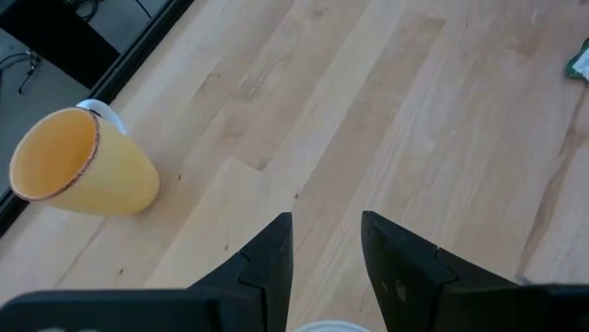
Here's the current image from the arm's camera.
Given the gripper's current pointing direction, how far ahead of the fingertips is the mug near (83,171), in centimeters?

roughly 12 cm

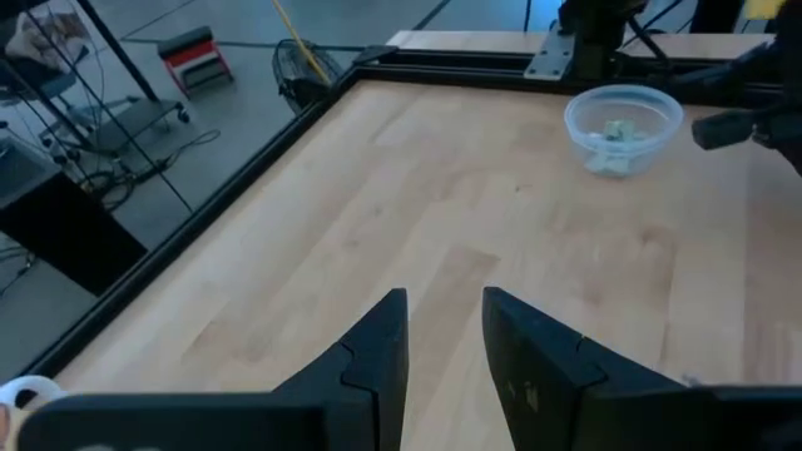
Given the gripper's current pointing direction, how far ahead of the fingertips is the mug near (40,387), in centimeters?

roughly 15 cm

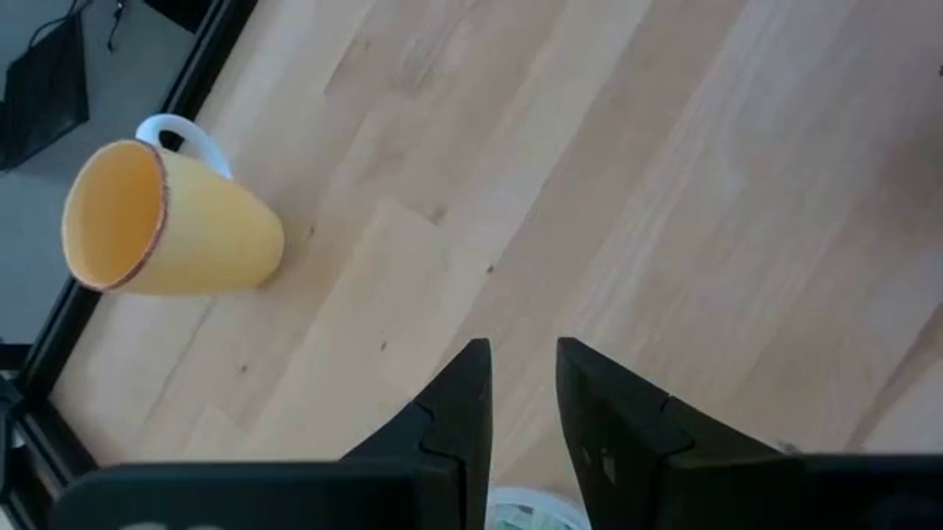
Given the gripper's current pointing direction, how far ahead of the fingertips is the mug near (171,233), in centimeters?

roughly 14 cm

